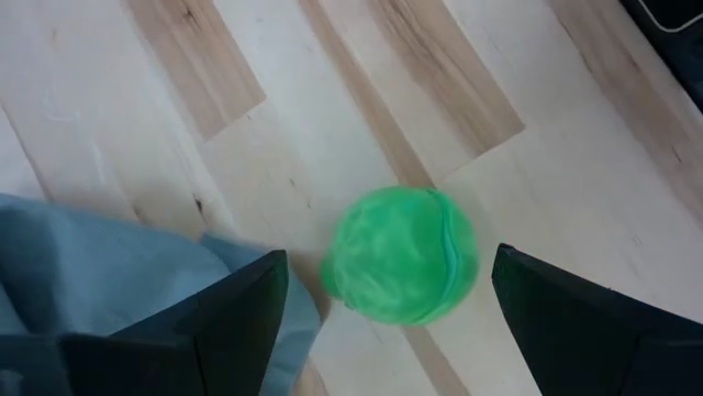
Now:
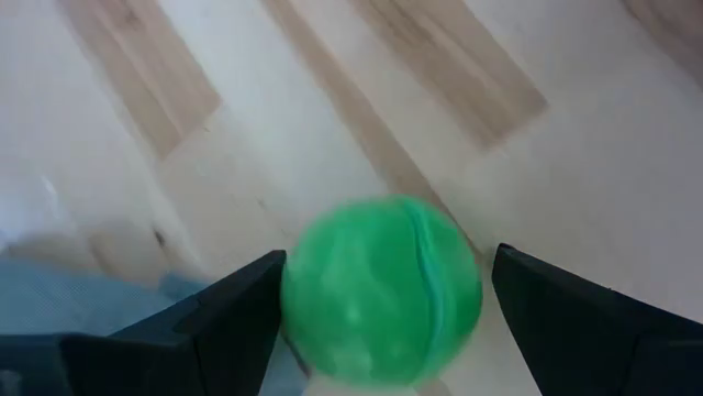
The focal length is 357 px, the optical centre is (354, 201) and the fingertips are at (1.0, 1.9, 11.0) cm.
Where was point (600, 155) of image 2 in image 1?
[560, 169]
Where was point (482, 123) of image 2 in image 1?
[475, 136]
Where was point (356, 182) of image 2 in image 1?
[372, 172]
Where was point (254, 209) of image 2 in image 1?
[286, 186]
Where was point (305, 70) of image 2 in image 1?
[339, 80]
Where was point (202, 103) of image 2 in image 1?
[248, 97]
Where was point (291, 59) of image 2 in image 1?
[328, 69]
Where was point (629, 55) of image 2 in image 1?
[584, 97]
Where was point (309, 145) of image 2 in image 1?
[336, 140]
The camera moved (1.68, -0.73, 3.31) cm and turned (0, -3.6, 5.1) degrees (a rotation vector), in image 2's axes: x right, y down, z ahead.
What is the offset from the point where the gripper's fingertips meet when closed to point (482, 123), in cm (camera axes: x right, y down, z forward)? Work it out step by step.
In image 1: (475, 136)
Lens distortion: small
Without the rotation = (475, 136) rotated by (0, 3.6, -5.1) degrees = (494, 123)
Shift in x = 494 - 482 = 12 px
Pixels from centre = 494 - 354 = 140 px
Depth = (focal length * move right - pixels from centre * move ahead) / shift = (357 * 1.68 - 140 * 3.31) / 12 = (599.76 - 463.4) / 12 = 136.36 / 12 = 11.4 cm
Right of the camera = (x - centre x) * depth / focal length = (482 - 354) * 11.4 / 357 = 4.1 cm
Down from the camera = (y - centre y) * depth / focal length = (123 - 201) * 11.4 / 357 = -2.5 cm
Offset = (right, down, depth) - fingertips = (4.1, -2.5, 11.4) - (1.0, 1.9, 11.0) = (3.1, -4.4, 0.4) cm
Between the fingers? no
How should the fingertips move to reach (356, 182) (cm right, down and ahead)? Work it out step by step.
In image 1: (372, 172)
Lens distortion: small
Without the rotation = (372, 172) rotated by (0, 3.6, -5.1) degrees = (392, 169)
Shift in x = 392 - 356 = 36 px
Pixels from centre = 392 - 354 = 38 px
Depth = (focal length * move right - pixels from centre * move ahead) / shift = (357 * 1.68 - 38 * 3.31) / 36 = (599.76 - 125.78) / 36 = 473.98 / 36 = 13.2 cm
Right of the camera = (x - centre x) * depth / focal length = (356 - 354) * 13.2 / 357 = 0.1 cm
Down from the camera = (y - centre y) * depth / focal length = (182 - 201) * 13.2 / 357 = -0.7 cm
Offset = (right, down, depth) - fingertips = (0.1, -0.7, 13.2) - (1.0, 1.9, 11.0) = (-0.9, -2.6, 2.2) cm
Between the fingers? no
